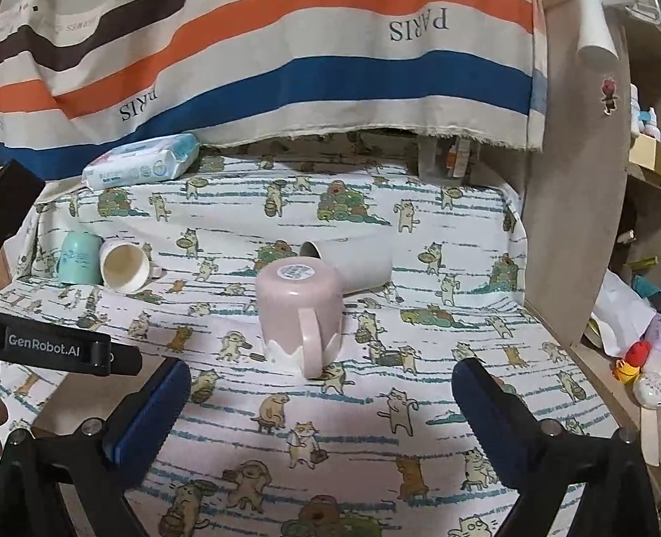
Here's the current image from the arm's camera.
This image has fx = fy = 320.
Prompt: Which sits further from the lens, the spot at x=261, y=235 or the spot at x=277, y=400?
Response: The spot at x=261, y=235, by depth.

Prompt: Which sits further from the lens, the spot at x=466, y=65 or the spot at x=387, y=171?
Response: The spot at x=387, y=171, by depth.

Prompt: Work out how far the spot at x=192, y=37 is from the camera's viewpoint. Report lengths in m.
Response: I'd estimate 0.377 meters.

Prompt: In the actual world, the spot at x=387, y=171 is how far from the spot at x=277, y=400, in m?
Response: It's about 0.412 meters.

Prompt: What's the distance to the spot at x=440, y=125 from the camera position, in m?
Response: It's 0.355 meters away.

Prompt: The spot at x=374, y=264 is less than 0.91 meters from camera, true? Reply YES or NO.
Response: YES

